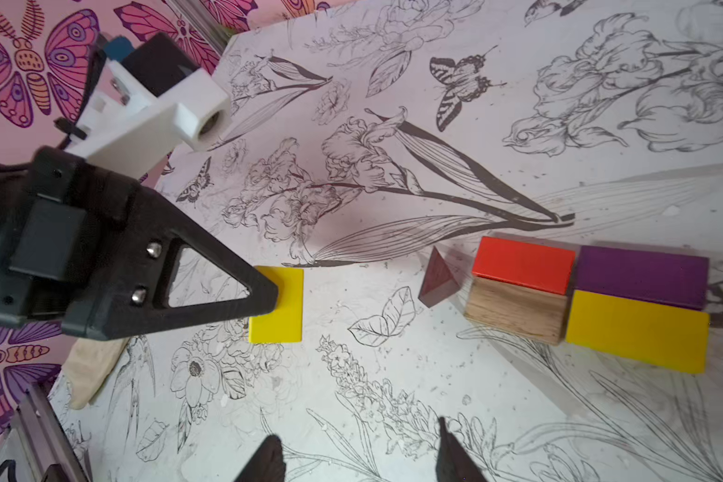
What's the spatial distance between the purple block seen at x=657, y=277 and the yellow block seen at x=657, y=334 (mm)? 32 millimetres
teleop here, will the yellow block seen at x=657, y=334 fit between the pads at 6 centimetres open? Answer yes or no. yes
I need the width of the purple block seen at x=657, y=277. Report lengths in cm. 2.9 centimetres
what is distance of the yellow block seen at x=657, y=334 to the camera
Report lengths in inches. 6.9 inches
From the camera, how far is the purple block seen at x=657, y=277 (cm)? 18.5 centimetres
